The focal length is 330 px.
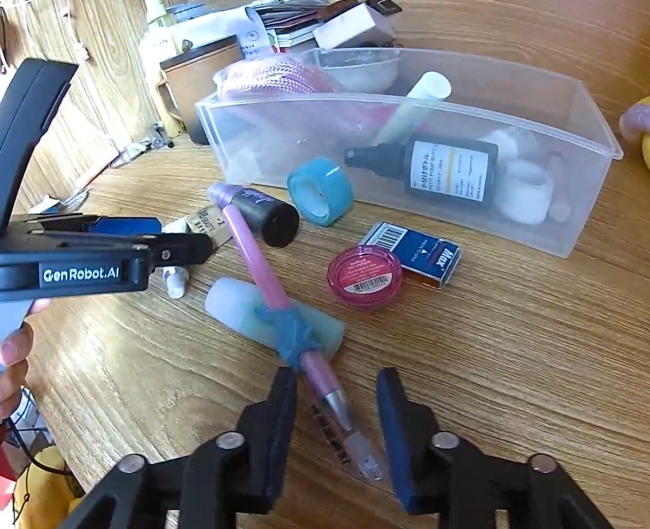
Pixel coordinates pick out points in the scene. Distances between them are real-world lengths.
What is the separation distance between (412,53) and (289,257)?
0.715 feet

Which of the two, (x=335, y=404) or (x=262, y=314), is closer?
(x=335, y=404)

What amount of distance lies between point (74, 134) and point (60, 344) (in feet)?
1.120

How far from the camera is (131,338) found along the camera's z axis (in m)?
0.165

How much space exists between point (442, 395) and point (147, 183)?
34.1 centimetres

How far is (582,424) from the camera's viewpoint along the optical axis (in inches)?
3.59

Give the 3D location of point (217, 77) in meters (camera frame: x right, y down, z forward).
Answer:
(-0.073, -0.130, 0.193)

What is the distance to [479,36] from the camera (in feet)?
0.934

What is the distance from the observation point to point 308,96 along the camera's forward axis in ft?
0.540

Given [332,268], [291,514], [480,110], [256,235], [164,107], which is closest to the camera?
[291,514]

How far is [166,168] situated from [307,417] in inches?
12.56

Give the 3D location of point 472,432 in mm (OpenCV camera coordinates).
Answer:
(55, 62, 103)

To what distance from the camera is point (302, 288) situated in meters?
0.169

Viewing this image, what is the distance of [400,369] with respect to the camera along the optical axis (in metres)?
0.128

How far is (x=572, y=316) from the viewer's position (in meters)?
0.127

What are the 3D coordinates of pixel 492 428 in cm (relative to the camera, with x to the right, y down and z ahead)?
(6.3, 6.1, 10.2)

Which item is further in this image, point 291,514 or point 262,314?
point 262,314

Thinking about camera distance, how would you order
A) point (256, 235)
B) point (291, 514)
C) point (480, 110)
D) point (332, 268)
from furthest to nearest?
point (256, 235) > point (332, 268) > point (480, 110) > point (291, 514)

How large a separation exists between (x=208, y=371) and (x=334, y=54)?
1.000 feet

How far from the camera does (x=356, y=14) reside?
0.921 ft

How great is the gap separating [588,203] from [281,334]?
6.15 inches

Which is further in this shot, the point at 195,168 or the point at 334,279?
the point at 195,168

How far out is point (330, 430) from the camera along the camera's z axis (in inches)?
4.37
